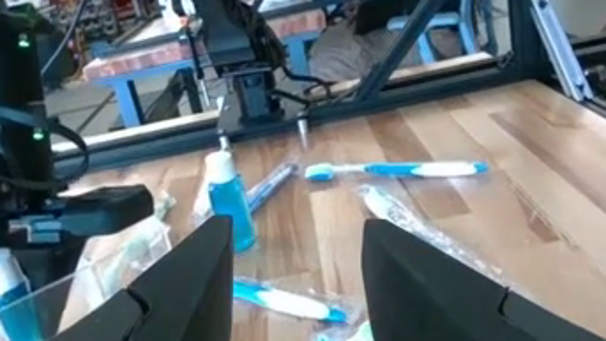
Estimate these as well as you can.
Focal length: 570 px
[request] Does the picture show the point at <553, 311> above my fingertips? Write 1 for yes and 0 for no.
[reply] 0
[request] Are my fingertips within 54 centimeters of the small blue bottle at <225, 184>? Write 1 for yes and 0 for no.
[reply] 1
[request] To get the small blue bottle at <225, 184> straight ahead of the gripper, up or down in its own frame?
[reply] down
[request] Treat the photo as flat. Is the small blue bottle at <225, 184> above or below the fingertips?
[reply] above
